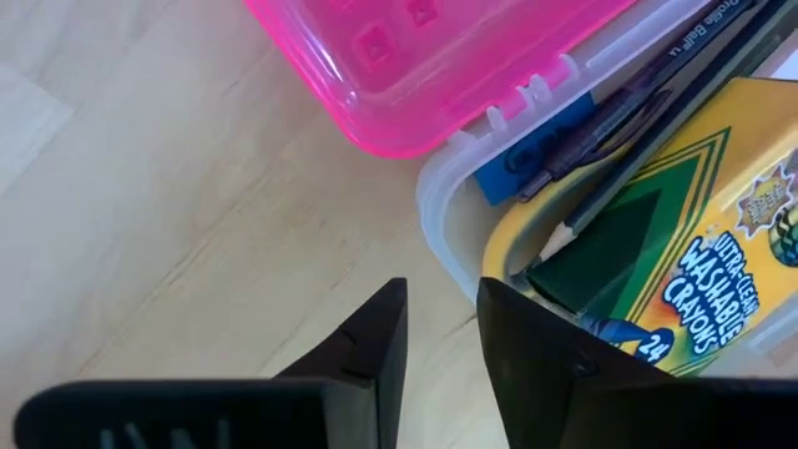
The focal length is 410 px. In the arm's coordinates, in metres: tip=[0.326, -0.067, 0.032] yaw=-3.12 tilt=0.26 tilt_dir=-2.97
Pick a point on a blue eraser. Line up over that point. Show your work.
Blue eraser: at (539, 147)
Spot straight below the gripper: (403, 249)
Gap right in the picture ≈ 0.043 m
Gap up in the picture ≈ 0.037 m
Picture right, in the arm's axes = (cos(yaw), sin(yaw)) = (cos(-3.12), sin(-3.12)) = (-1.000, -0.022)
Picture up, in the arm's axes = (-sin(yaw), cos(yaw)) = (0.022, -1.000)
Move = gap right * picture right + gap up * picture up = 0.043 * (-1.000, -0.022) + 0.037 * (0.022, -1.000) = (-0.042, -0.038) m
New position = tip + move = (0.326, -0.067) + (-0.042, -0.038) = (0.284, -0.105) m
Distance to move = sqrt((-0.042)^2 + (-0.038)^2) = 0.057 m
Lined up to begin with (within 0.02 m)? 0.057 >= 0.02, so no
